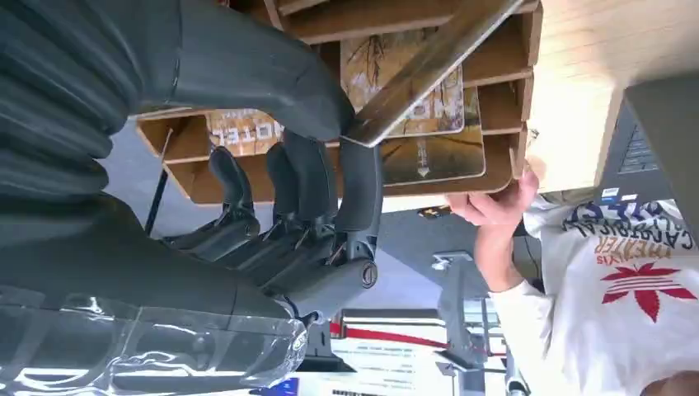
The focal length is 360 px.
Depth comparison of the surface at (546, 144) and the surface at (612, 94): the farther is the surface at (546, 144).
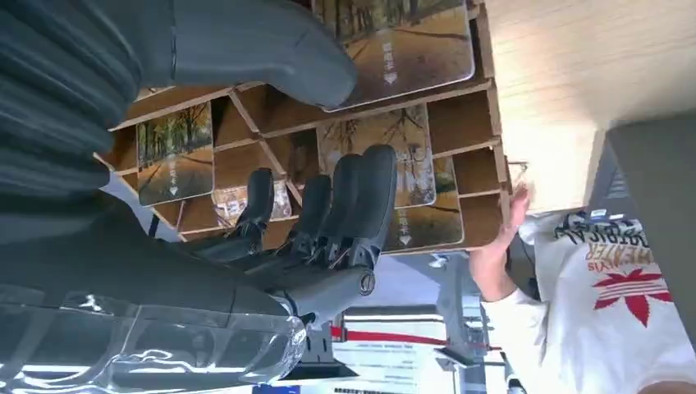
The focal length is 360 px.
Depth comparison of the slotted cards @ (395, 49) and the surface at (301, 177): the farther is the surface at (301, 177).
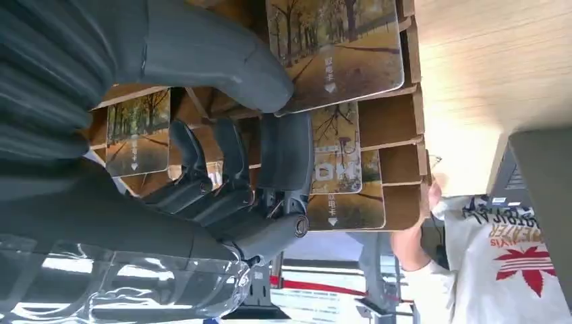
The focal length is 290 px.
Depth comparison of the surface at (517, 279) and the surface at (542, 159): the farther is the surface at (517, 279).
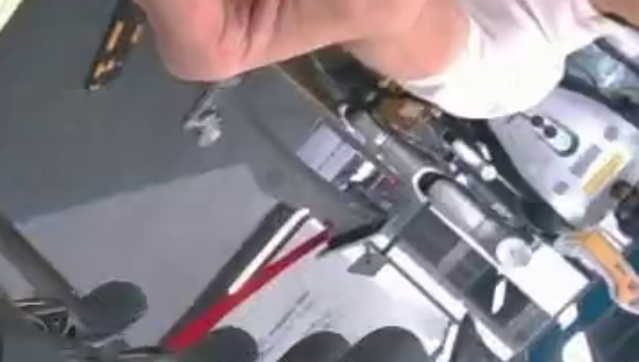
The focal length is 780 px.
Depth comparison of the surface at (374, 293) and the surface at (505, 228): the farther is the surface at (374, 293).
